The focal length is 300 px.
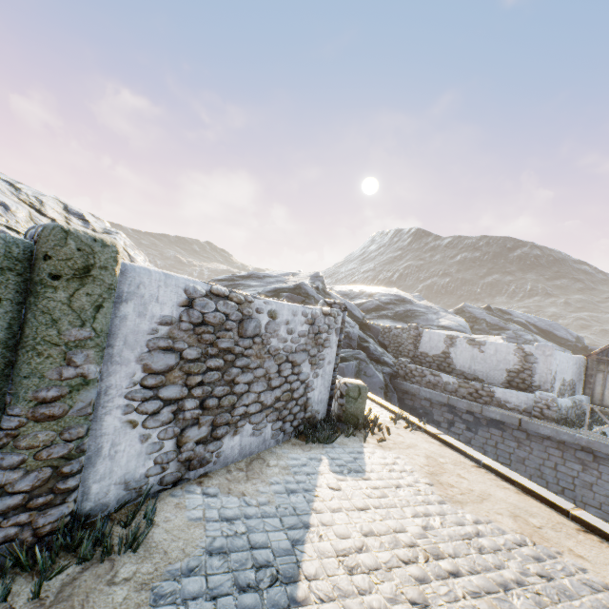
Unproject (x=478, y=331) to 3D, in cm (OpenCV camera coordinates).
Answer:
(1907, 298, 3344)

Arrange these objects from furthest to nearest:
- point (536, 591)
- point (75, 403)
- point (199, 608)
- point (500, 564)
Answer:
point (500, 564)
point (536, 591)
point (75, 403)
point (199, 608)

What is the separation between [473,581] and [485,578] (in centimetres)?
22

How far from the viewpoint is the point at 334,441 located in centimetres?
686

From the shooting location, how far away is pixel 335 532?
4.01m

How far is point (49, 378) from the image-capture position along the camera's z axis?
2922 millimetres

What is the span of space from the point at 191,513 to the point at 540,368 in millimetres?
15230

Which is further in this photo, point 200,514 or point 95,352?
point 200,514

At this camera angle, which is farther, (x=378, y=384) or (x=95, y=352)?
(x=378, y=384)

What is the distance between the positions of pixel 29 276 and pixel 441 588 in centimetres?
537

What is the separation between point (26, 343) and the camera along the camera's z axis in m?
2.79

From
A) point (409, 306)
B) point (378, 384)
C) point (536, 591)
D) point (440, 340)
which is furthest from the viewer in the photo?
point (409, 306)

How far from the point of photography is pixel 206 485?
14.9 ft

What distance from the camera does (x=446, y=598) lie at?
3.29m

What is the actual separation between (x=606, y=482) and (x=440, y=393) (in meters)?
6.15

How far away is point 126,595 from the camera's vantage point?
2.75m

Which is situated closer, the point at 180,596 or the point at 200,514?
the point at 180,596

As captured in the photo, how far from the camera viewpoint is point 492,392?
45.2 feet

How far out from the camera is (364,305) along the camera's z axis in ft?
90.7

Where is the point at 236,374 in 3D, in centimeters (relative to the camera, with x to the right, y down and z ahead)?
(-115, 118, 513)

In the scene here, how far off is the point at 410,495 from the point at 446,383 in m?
11.3

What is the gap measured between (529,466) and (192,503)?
1383 centimetres

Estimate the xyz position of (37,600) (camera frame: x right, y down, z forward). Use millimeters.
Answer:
(-2260, 2510, 2578)
